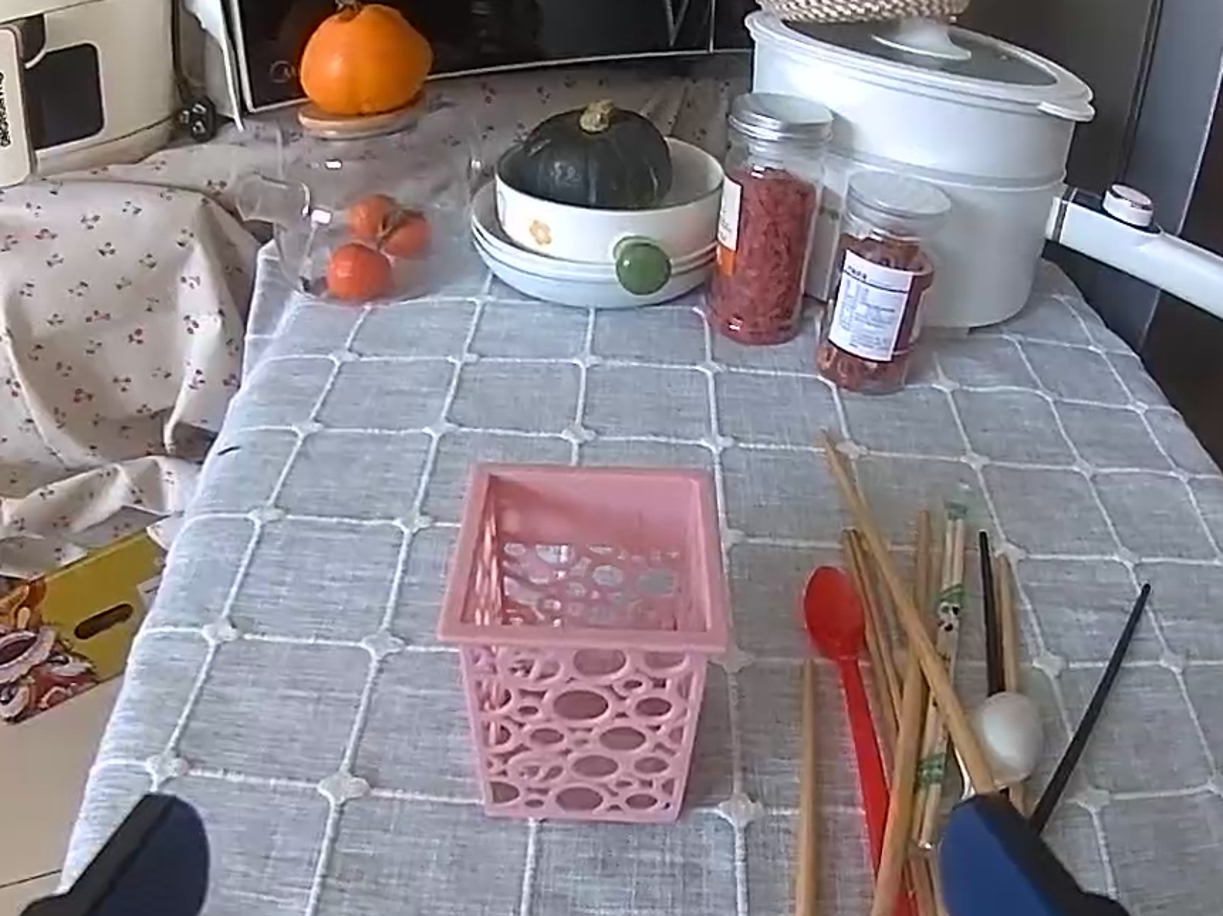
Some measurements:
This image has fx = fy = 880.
max dimension of the pink basket ... 12 centimetres
the pink basket width ... 8 centimetres
3D distance between the wooden chopstick @ (808, 737) and the green squash @ (604, 154) ... 38 centimetres
